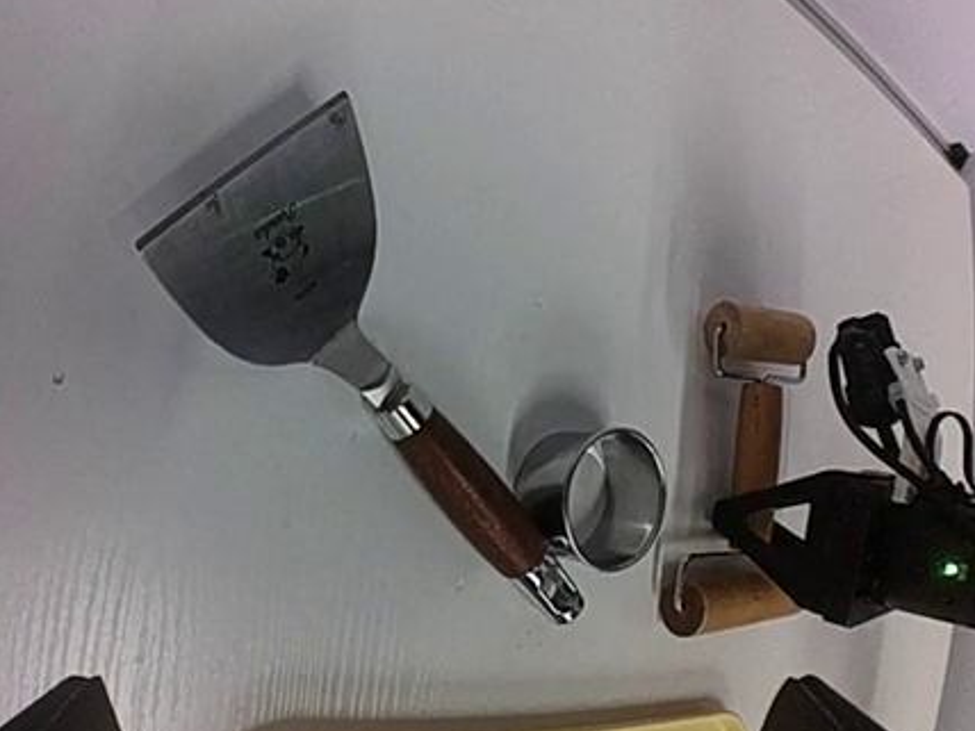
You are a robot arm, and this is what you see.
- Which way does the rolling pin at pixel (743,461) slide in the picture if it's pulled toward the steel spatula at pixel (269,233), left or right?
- left
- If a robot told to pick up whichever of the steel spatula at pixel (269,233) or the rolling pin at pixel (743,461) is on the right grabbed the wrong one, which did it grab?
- the steel spatula
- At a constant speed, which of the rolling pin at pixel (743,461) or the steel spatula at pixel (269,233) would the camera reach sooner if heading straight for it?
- the steel spatula
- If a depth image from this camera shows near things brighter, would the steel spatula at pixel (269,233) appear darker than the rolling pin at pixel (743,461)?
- no
